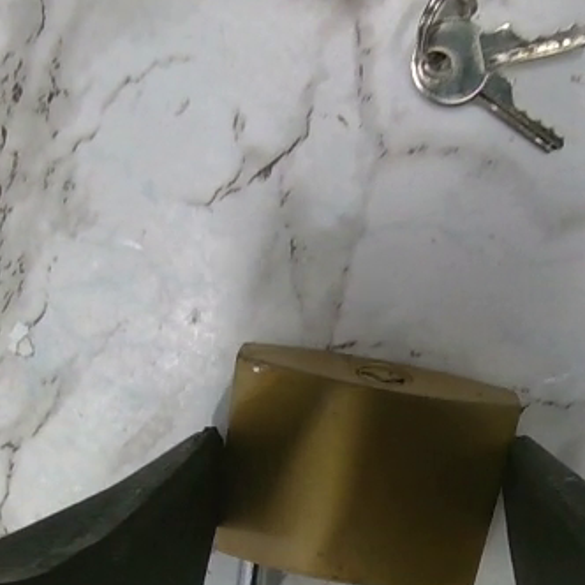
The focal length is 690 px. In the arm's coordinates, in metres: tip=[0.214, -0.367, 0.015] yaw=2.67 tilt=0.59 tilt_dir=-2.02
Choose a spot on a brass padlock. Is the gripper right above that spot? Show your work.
Brass padlock: at (365, 462)
Spot straight below the gripper: (362, 453)
Gap right in the image ≈ 0.002 m
Gap up in the image ≈ 0.005 m
Image right, in the arm's axes = (cos(yaw), sin(yaw)) = (cos(2.67), sin(2.67)) = (-0.891, 0.454)
Image up, in the arm's axes = (-sin(yaw), cos(yaw)) = (-0.454, -0.891)
Move = gap right × image right + gap up × image up = 0.002 × (-0.891, 0.454) + 0.005 × (-0.454, -0.891) = (-0.004, -0.004) m
Target = tip + move = (0.214, -0.367) + (-0.004, -0.004) = (0.210, -0.371) m
Distance to move = √((-0.004)² + (-0.004)²) = 0.006 m
Lined up (within 0.02 m)? 0.006 < 0.02, so yes
